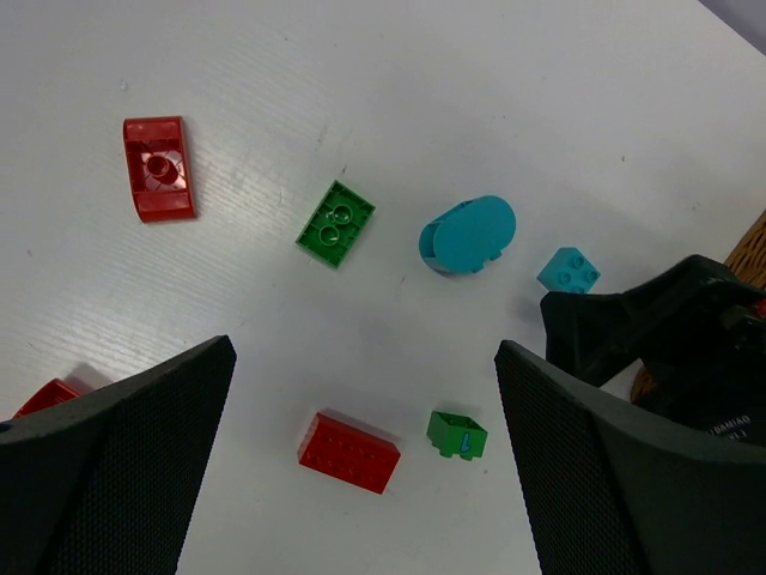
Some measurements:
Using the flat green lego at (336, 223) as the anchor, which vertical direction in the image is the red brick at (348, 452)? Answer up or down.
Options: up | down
down
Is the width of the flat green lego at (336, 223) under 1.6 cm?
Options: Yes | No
No
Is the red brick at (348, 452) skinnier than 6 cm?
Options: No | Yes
Yes
